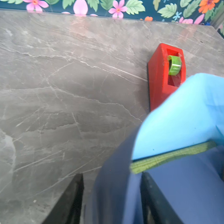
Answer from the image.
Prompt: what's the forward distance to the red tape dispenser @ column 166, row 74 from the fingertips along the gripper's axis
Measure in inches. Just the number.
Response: 8.4

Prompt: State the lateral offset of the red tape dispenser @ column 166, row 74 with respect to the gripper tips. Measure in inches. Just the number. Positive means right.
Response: 4.3

